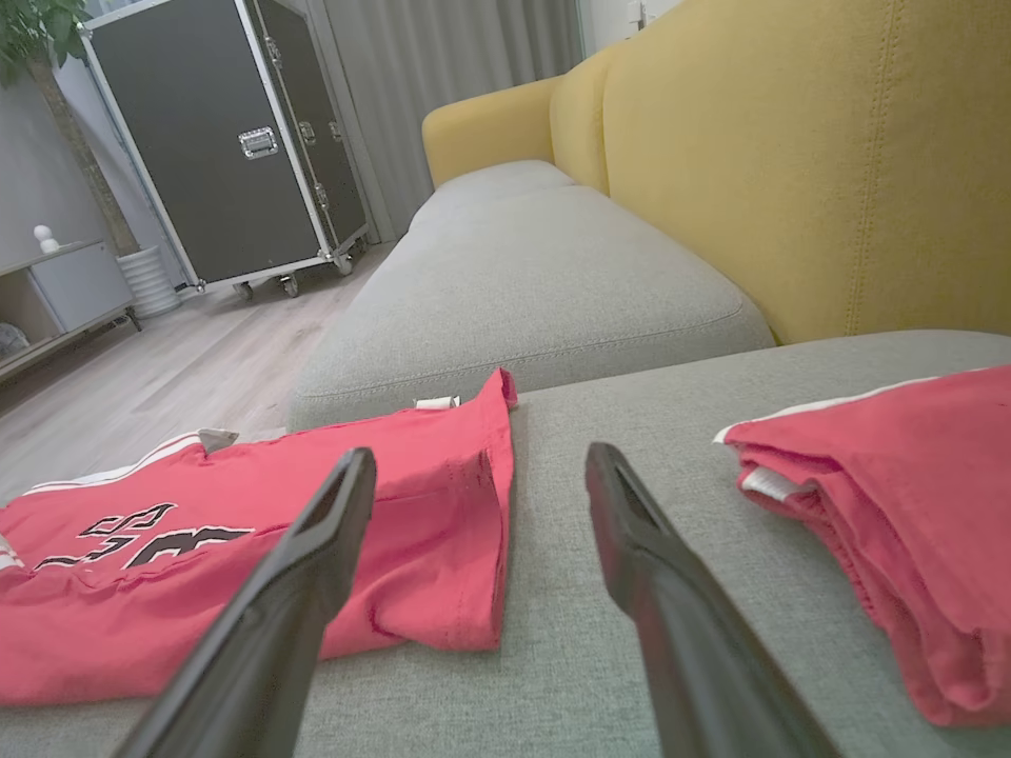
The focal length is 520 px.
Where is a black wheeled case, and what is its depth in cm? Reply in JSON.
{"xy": [220, 138], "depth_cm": 225.9}
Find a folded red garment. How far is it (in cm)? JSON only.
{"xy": [957, 505], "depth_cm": 15.4}
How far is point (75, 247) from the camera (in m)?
2.408
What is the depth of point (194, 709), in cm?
5.6
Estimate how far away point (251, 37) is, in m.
2.074
